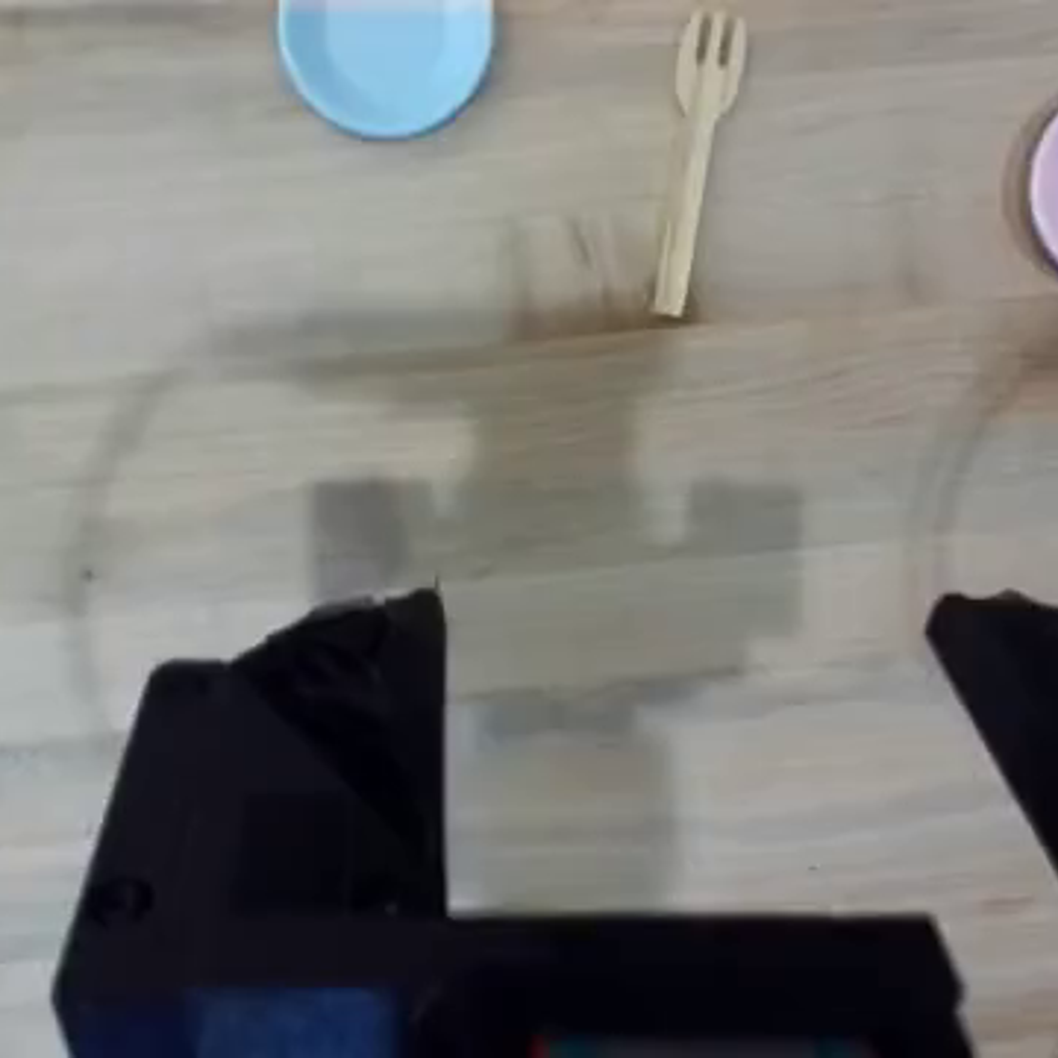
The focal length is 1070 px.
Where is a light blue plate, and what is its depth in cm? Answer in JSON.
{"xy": [386, 57], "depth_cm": 39.8}
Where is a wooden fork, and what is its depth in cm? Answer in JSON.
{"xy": [712, 45], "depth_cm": 40.7}
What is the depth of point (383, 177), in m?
0.41
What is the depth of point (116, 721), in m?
0.43
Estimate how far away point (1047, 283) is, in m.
0.42
